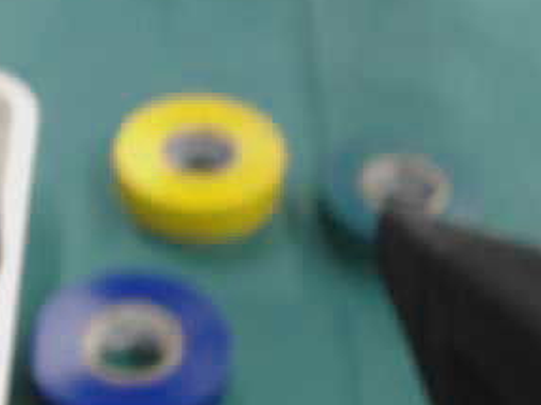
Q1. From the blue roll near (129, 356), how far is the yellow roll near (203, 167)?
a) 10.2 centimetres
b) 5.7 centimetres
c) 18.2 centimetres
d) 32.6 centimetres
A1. a) 10.2 centimetres

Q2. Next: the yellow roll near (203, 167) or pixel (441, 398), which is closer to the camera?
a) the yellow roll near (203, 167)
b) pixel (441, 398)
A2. b) pixel (441, 398)

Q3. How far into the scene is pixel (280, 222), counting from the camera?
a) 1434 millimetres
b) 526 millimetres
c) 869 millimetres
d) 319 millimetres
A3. b) 526 millimetres

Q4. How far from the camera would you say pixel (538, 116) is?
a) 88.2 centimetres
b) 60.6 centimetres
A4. b) 60.6 centimetres

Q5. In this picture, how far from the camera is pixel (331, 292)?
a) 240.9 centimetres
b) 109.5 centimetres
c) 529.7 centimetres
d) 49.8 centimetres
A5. d) 49.8 centimetres

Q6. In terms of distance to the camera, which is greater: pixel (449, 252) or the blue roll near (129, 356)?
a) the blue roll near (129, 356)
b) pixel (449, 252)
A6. a) the blue roll near (129, 356)

